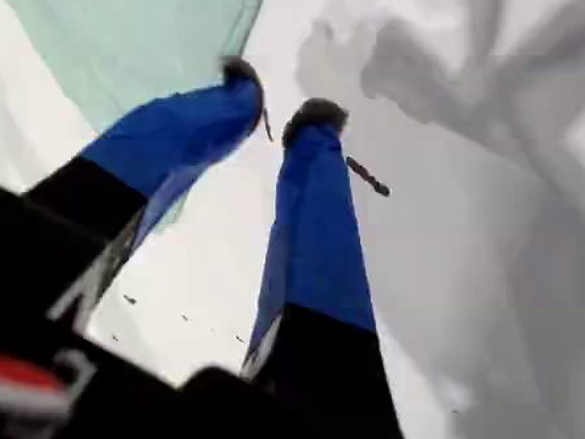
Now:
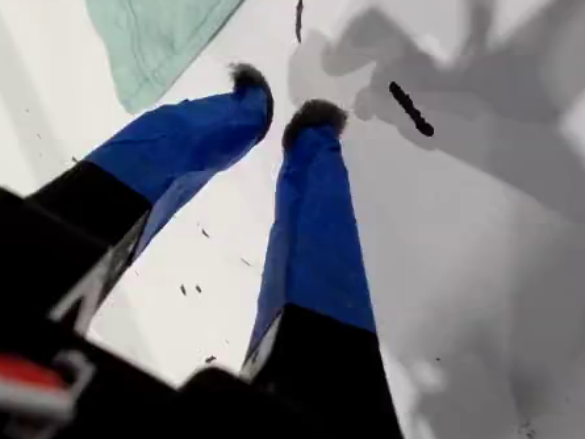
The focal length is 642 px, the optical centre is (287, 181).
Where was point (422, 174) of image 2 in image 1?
[396, 205]
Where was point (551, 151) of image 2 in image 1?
[491, 152]
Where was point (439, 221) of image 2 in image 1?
[422, 247]
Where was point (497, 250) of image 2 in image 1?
[477, 260]
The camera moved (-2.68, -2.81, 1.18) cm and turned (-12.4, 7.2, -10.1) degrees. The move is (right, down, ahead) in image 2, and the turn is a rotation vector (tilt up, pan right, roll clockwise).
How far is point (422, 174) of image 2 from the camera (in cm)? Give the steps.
In image 1: (396, 205)
Lens distortion: small
Corrected for the turn = (396, 205) rotated by (12.4, -7.2, 10.1) degrees = (322, 78)
Parallax in x = 322 - 422 = -100 px
Pixels from centre = 322 - 287 = 35 px
Depth = (focal length * move right - pixels from centre * move ahead) / parallax = (642 * (-2.68) - 35 * 1.18) / (-100) = (-1720.56 - 41.3) / (-100) = -1761.86 / (-100) = 17.6 cm
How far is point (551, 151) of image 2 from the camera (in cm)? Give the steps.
In image 1: (491, 152)
Lens distortion: small
Corrected for the turn = (491, 152) rotated by (12.4, -7.2, 10.1) degrees = (424, 43)
Parallax in x = 424 - 551 = -127 px
Pixels from centre = 424 - 287 = 137 px
Depth = (focal length * move right - pixels from centre * move ahead) / parallax = (642 * (-2.68) - 137 * 1.18) / (-127) = (-1720.56 - 161.66) / (-127) = -1882.22 / (-127) = 14.8 cm
